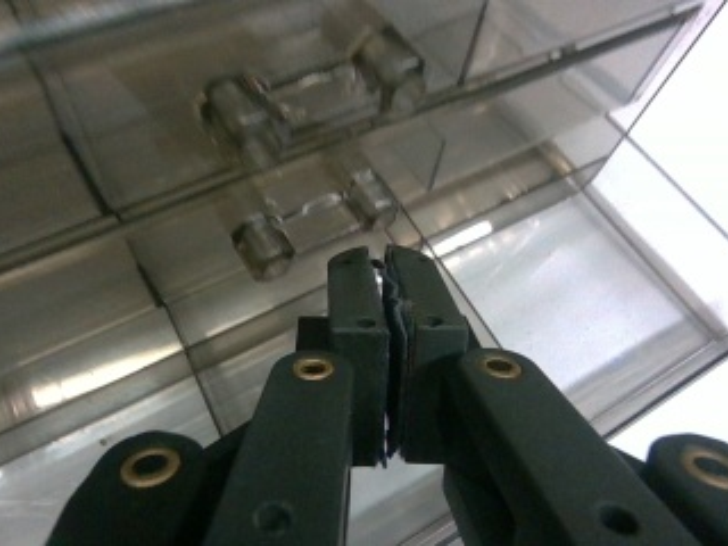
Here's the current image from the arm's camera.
[request] Verify: pixel (415, 71) has smaller depth from the camera than pixel (581, 349). (yes/no)
[reply] Yes.
[request] Which is closer to the camera if you compare pixel (374, 483) and pixel (255, 151)?
[reply] Pixel (255, 151).
[request] Say the depth of pixel (58, 114). [millimeters]
[reply] 60 millimetres.
[request] Work out how far pixel (105, 151) is from the camera's viewpoint. [millimeters]
[reply] 68 millimetres.
